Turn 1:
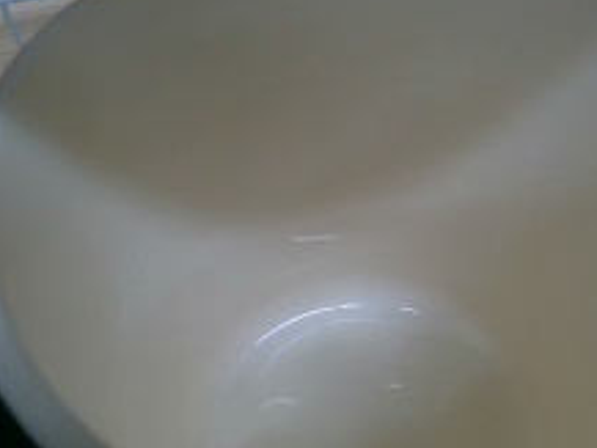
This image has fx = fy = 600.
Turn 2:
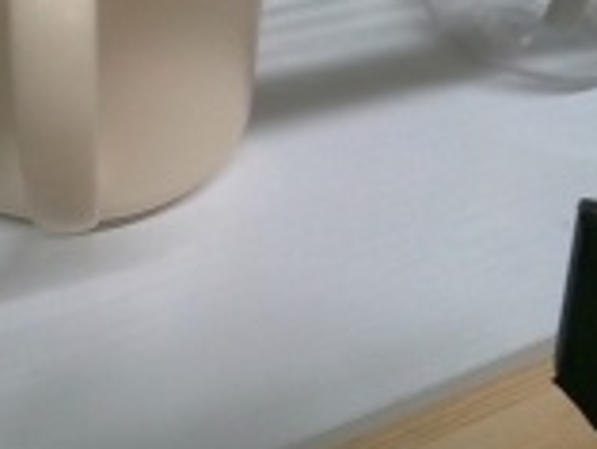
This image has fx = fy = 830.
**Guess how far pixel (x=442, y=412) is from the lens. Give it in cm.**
18.5 centimeters

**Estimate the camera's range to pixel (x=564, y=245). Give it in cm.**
20.2 centimeters

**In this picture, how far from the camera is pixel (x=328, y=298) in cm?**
17.9 centimeters

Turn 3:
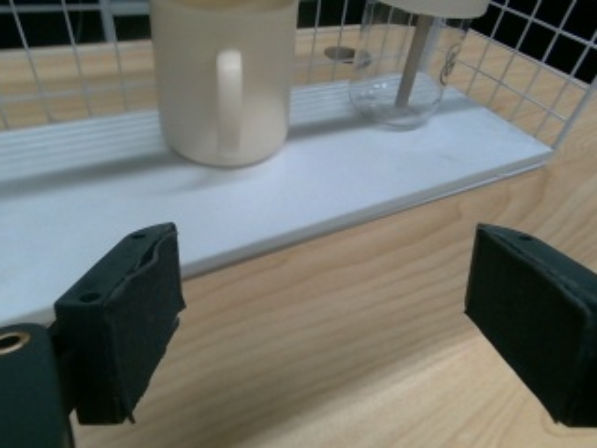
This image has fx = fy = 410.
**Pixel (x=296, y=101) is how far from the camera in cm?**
32.7 centimeters

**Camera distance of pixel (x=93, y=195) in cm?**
22.2 centimeters

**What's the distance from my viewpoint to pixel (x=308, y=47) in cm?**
46.0 centimeters

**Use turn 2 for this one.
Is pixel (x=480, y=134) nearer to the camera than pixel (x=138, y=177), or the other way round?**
Pixel (x=138, y=177)

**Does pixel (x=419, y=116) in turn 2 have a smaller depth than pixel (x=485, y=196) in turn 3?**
Yes

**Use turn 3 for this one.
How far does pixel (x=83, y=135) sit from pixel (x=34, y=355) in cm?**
24.0 centimeters

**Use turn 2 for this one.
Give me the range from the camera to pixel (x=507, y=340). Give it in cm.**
18.0 centimeters

